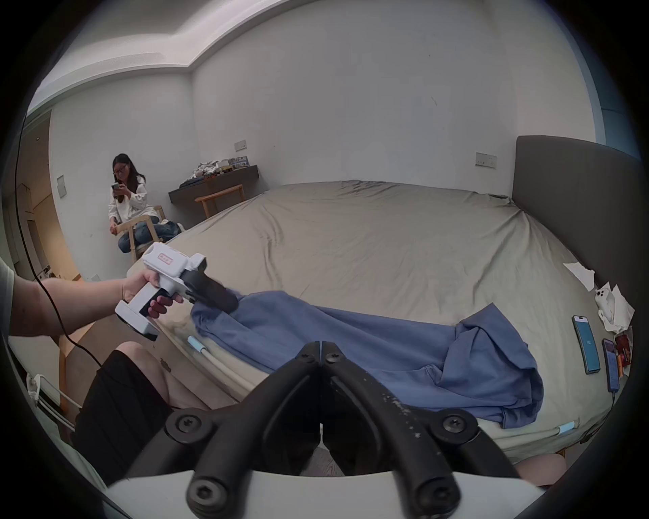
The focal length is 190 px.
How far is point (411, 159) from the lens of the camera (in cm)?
117.6

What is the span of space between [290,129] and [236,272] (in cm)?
145.3

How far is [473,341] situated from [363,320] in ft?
0.581

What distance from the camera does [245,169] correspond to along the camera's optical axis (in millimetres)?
1593

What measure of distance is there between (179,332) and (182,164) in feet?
7.699

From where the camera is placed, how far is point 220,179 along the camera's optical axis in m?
1.384

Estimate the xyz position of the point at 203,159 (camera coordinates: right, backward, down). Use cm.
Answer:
(-152.8, -190.4, -127.2)

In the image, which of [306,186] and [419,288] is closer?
[419,288]

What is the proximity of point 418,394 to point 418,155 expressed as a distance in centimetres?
143.8

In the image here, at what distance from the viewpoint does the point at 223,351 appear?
28.4 cm

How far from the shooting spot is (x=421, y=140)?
1072mm

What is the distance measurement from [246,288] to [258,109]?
1.787 metres

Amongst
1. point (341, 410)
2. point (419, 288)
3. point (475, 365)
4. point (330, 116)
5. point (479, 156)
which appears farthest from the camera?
point (330, 116)

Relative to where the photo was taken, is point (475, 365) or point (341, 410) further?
point (475, 365)

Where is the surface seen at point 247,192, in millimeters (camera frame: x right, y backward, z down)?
(-838, -1911, -735)

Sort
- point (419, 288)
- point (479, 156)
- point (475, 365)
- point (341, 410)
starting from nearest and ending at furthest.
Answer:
point (341, 410), point (475, 365), point (419, 288), point (479, 156)

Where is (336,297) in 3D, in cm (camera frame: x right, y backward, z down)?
(2.4, -38.3, 7.7)

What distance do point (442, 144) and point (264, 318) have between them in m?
1.481

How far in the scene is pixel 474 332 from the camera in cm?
21.3

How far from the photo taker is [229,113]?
57.52 inches

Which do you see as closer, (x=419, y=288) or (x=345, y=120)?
(x=419, y=288)

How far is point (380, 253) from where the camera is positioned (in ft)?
1.665

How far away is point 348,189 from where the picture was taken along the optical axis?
48.23 inches
